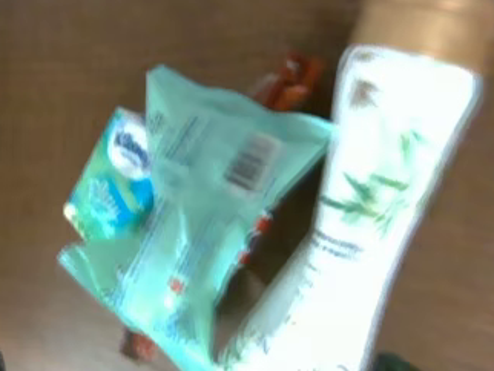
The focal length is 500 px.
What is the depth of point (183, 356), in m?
0.220
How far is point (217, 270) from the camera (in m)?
0.203
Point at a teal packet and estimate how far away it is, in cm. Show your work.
Pixel: (235, 151)
Endpoints: (126, 324), (244, 97)
Apparent span = √((244 − 126)² + (324 − 97)²) = 256 px
Real span ≈ 11.0 cm
Distance from the camera = focal length × real span ÷ apparent span = 500 × 11.0 ÷ 256 = 21.5 cm
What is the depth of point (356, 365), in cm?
20.4
